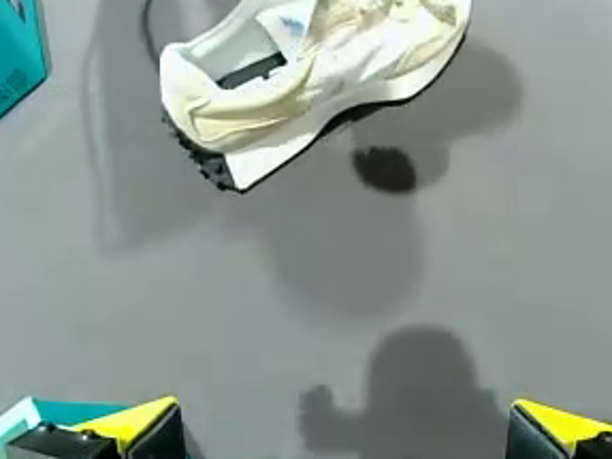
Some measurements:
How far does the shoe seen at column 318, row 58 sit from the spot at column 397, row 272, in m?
approximately 0.16 m
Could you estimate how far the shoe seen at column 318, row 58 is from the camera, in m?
approximately 0.29 m
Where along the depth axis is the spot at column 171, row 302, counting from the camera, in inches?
approximately 13 in
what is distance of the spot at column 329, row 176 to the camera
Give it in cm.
approximately 35 cm
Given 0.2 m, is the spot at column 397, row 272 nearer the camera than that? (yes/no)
no
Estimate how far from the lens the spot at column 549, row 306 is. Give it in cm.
approximately 28 cm
